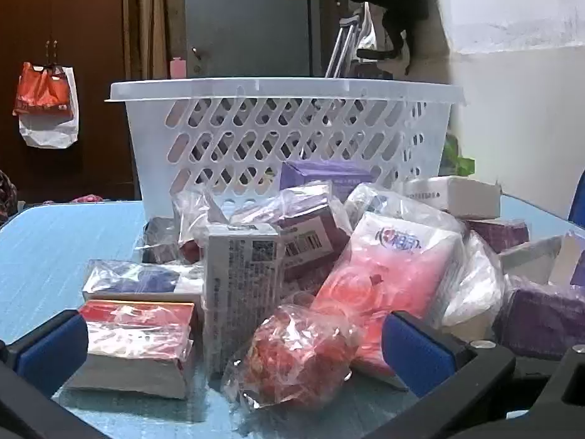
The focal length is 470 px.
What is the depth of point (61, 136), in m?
2.29
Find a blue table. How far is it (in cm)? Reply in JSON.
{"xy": [33, 258], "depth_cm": 33.9}
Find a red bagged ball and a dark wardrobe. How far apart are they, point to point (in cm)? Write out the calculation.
Red bagged ball: at (296, 359), depth ≈ 16.8 cm
Dark wardrobe: at (33, 14), depth ≈ 217.9 cm
Gap in the image plane ≈ 155.4 cm
Depth gap = 217.9 - 16.8 = 201.1 cm
Distance = √(gap in the image plane² + depth gap²) = √(155.4² + 201.1²) = 254.1 cm
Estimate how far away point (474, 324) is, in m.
0.20
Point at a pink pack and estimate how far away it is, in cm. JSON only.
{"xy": [391, 272], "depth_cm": 19.8}
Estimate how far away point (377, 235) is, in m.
0.21
